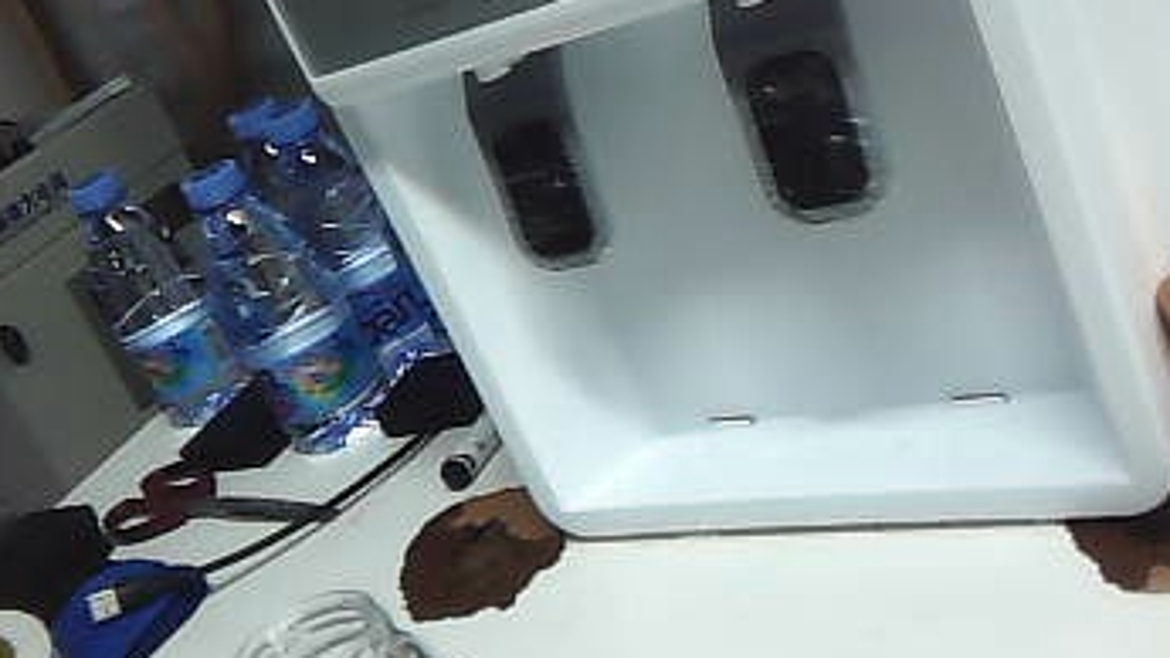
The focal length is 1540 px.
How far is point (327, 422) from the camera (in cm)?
82.6
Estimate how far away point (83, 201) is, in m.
0.93
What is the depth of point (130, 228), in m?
0.92
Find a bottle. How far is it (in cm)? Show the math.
Location: (289, 330)
Edge pixels: (190, 175), (351, 426)
Size in the image = √((351 - 190)² + (426 - 175)²) = 298 px
Physical size ≈ 15.7 cm
Depth = focal length × physical size / size in the image = 1540 × 15.7 / 298 = 81.1 cm
